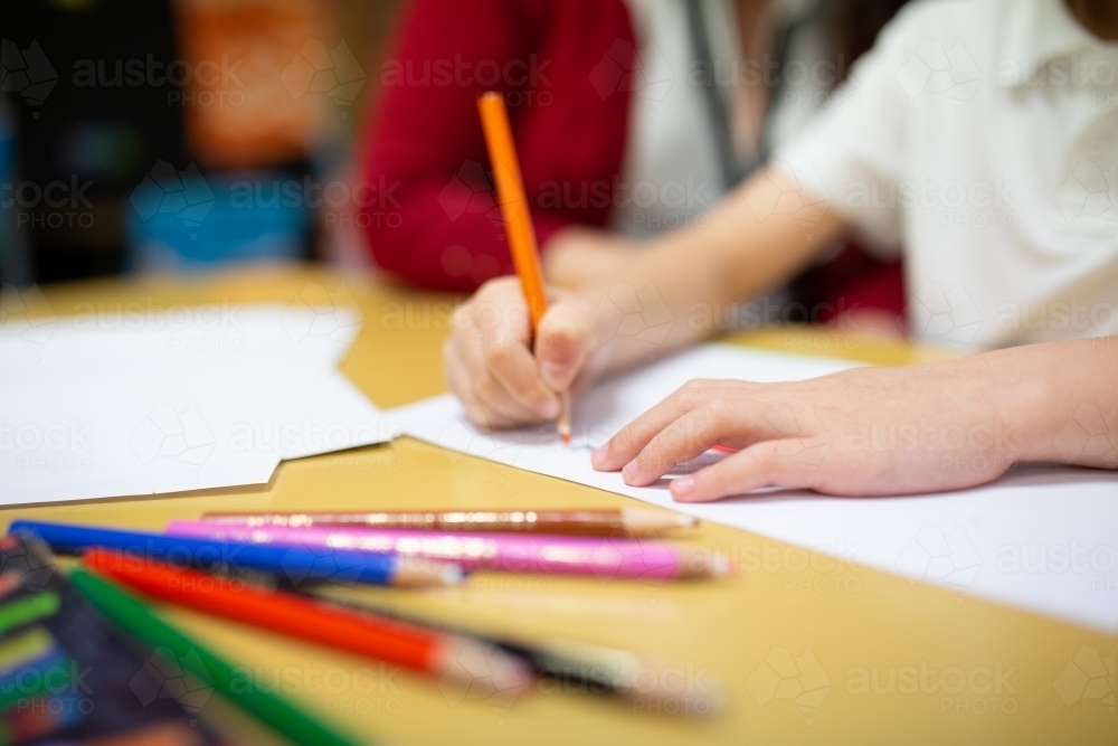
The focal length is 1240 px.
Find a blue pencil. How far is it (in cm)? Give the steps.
Pixel: (253, 557)
Edge pixels: (8, 530), (461, 577)
Apparent size = sqrt((461 - 8)^2 + (577 - 530)^2) = 455 px
Real size ≈ 13.0 cm
Distance = focal length * real size / apparent size = 1240 * 13.0 / 455 = 35.4 cm
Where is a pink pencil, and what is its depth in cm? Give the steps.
Pixel: (489, 547)
Edge pixels: (167, 529), (726, 565)
Apparent size = sqrt((726 - 167)^2 + (565 - 529)^2) = 560 px
Real size ≈ 16.4 cm
Distance = focal length * real size / apparent size = 1240 * 16.4 / 560 = 36.3 cm
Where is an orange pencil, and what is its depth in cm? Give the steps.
Pixel: (316, 622)
Edge pixels: (82, 558), (531, 679)
Apparent size = sqrt((531 - 82)^2 + (679 - 558)^2) = 465 px
Real size ≈ 12.3 cm
Distance = focal length * real size / apparent size = 1240 * 12.3 / 465 = 32.8 cm
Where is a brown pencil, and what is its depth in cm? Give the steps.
Pixel: (481, 521)
Edge pixels: (202, 518), (695, 521)
Apparent size = sqrt((695 - 202)^2 + (521 - 518)^2) = 493 px
Real size ≈ 15.1 cm
Distance = focal length * real size / apparent size = 1240 * 15.1 / 493 = 38.0 cm
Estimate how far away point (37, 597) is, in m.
0.343
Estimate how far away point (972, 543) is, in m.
0.383
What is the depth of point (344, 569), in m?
0.353
